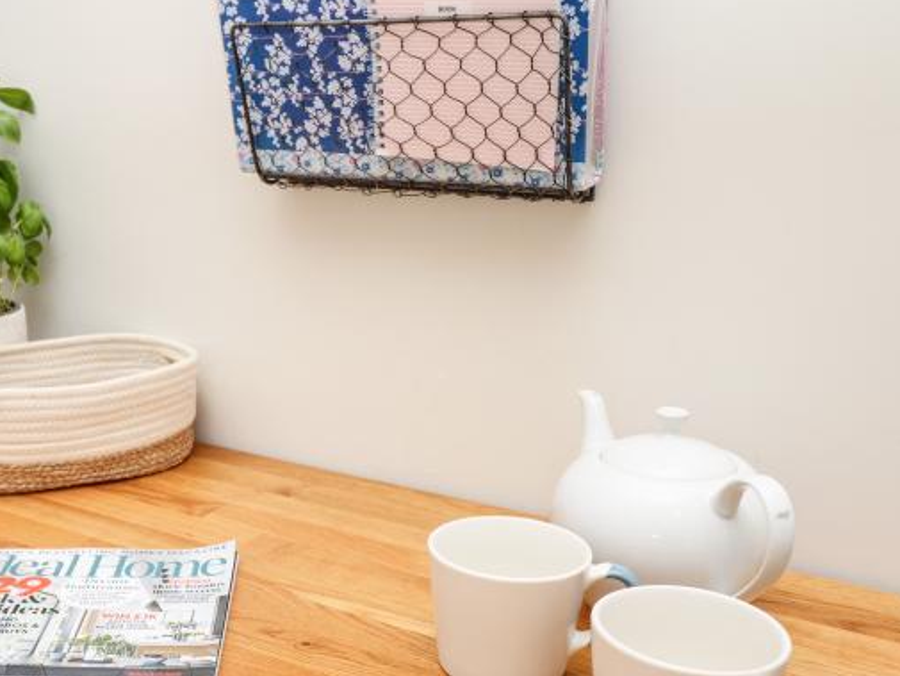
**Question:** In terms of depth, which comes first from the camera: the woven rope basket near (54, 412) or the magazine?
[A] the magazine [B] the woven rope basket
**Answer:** A

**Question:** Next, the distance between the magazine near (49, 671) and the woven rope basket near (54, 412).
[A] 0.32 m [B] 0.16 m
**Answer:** A

